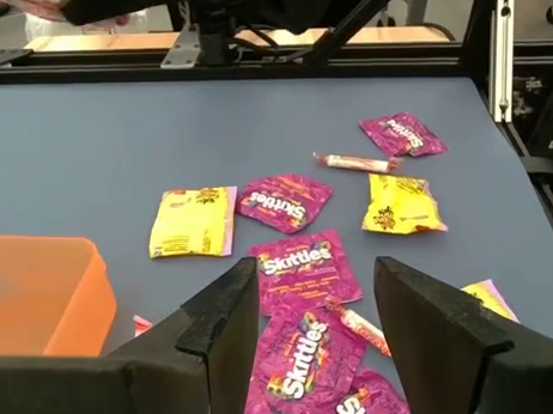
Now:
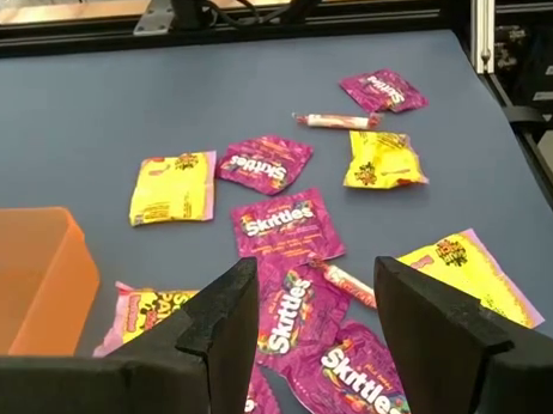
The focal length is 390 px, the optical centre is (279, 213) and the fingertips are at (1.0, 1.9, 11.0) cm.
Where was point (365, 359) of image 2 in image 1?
[381, 410]
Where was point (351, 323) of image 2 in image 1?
[367, 370]
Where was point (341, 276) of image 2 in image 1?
[358, 322]
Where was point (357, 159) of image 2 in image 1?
[376, 203]
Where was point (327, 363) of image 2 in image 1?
[343, 412]
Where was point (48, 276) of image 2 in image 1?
[71, 305]
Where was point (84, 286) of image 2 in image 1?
[102, 318]
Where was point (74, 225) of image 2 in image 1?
[97, 256]
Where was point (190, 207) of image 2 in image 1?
[210, 242]
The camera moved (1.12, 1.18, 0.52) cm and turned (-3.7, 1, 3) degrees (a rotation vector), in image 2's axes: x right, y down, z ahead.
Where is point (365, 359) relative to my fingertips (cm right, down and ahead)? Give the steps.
In image 1: (381, 410)
Lens distortion: small
Corrected for the turn = (381, 410) rotated by (3.7, -1, -3) degrees = (380, 373)
Parallax in x = 380 - 365 = 15 px
Pixels from centre = 380 - 279 = 101 px
Depth = (focal length × move right - pixels from centre × move ahead) / parallax = (390 × 1.12 - 101 × 0.52) / 15 = (436.8 - 52.52) / 15 = 384.28 / 15 = 25.6 cm
Right of the camera = (x - centre x) × depth / focal length = (365 - 279) × 25.6 / 390 = 5.6 cm
Down from the camera = (y - centre y) × depth / focal length = (359 - 213) × 25.6 / 390 = 9.6 cm
From the fingertips = (right, down, depth) - fingertips = (5.6, 9.6, 25.6) - (1.0, 1.9, 11.0) = (4.6, 7.7, 14.6) cm
If I closed now, would that point be between the fingertips? no
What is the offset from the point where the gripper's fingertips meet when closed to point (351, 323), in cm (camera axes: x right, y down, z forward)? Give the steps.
In image 1: (367, 370)
Lens distortion: small
Corrected for the turn = (367, 370) rotated by (3.7, -1, -3) degrees = (365, 336)
Parallax in x = 365 - 351 = 14 px
Pixels from centre = 365 - 279 = 86 px
Depth = (focal length × move right - pixels from centre × move ahead) / parallax = (390 × 1.12 - 86 × 0.52) / 14 = (436.8 - 44.72) / 14 = 392.08 / 14 = 28.0 cm
Right of the camera = (x - centre x) × depth / focal length = (351 - 279) × 28.0 / 390 = 5.2 cm
Down from the camera = (y - centre y) × depth / focal length = (323 - 213) × 28.0 / 390 = 7.9 cm
From the fingertips = (right, down, depth) - fingertips = (5.2, 7.9, 28.0) - (1.0, 1.9, 11.0) = (4.2, 6.0, 17.0) cm
If I closed now, would that point be between the fingertips? no
